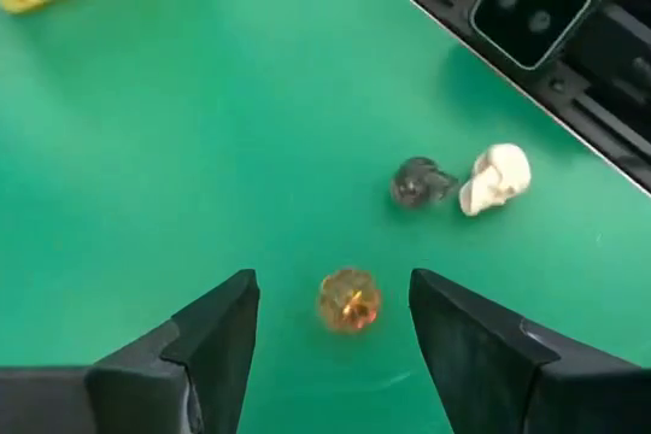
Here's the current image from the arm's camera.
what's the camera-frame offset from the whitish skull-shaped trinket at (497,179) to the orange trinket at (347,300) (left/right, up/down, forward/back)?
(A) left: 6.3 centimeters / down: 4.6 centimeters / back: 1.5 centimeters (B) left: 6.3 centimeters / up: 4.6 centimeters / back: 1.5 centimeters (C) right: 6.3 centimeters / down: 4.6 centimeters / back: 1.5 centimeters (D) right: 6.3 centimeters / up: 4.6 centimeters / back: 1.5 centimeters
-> (A)
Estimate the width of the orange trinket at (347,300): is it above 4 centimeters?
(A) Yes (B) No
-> (B)
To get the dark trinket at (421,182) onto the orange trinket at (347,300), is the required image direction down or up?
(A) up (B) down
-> (B)
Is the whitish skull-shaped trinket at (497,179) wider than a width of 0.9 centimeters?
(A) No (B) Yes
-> (B)
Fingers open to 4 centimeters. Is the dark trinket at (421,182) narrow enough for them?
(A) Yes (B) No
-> (A)
